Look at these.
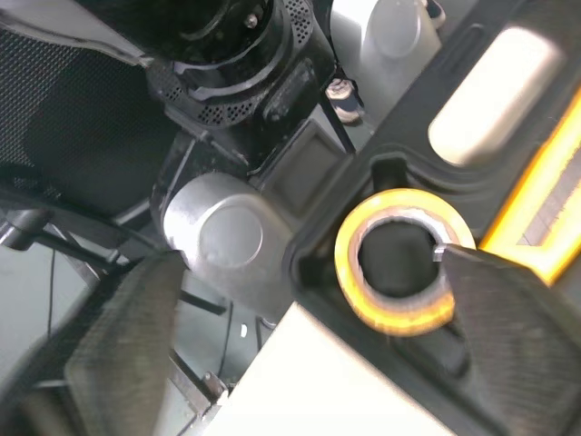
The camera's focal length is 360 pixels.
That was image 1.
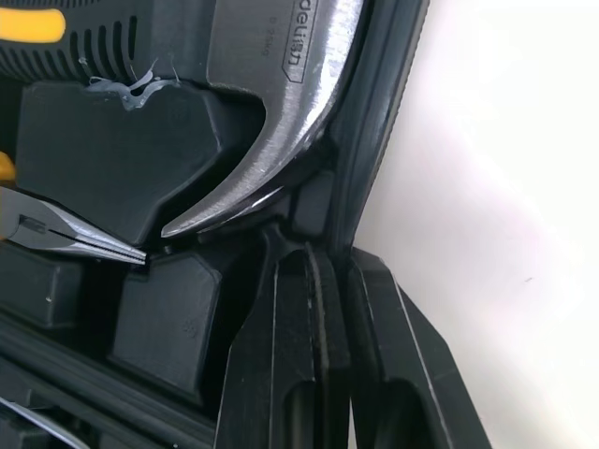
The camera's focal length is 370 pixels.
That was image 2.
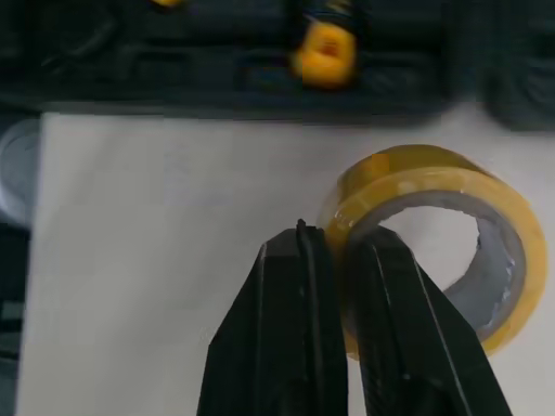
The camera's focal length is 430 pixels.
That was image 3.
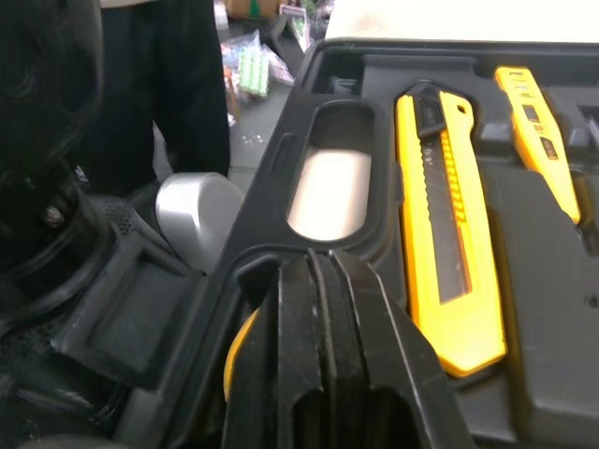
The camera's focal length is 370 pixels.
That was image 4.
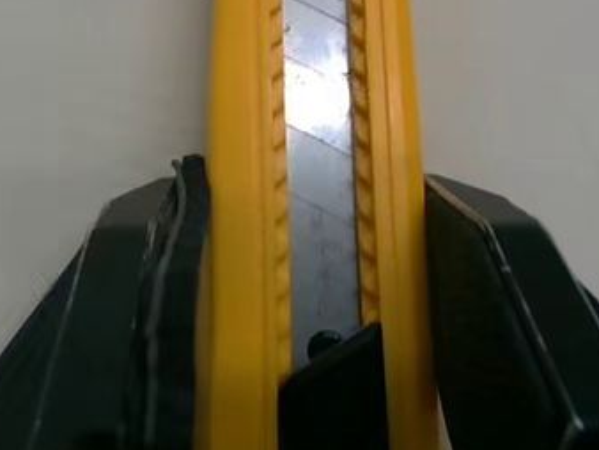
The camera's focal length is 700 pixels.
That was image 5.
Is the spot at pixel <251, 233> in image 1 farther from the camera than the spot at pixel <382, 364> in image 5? Yes.
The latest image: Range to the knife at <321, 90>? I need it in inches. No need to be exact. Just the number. 4
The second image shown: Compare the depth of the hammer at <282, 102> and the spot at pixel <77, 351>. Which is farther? spot at pixel <77, 351>
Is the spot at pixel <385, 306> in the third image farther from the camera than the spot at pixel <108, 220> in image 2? No.
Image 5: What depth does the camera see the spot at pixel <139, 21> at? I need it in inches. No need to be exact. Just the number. 4
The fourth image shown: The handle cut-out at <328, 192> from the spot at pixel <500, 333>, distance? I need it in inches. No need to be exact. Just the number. 3
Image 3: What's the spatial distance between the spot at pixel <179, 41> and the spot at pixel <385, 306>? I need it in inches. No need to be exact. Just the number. 6
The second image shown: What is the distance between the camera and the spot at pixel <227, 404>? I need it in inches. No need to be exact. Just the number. 2
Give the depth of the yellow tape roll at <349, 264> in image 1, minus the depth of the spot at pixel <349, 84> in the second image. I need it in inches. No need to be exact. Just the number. 2
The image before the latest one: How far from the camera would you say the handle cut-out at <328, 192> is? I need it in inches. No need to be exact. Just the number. 6
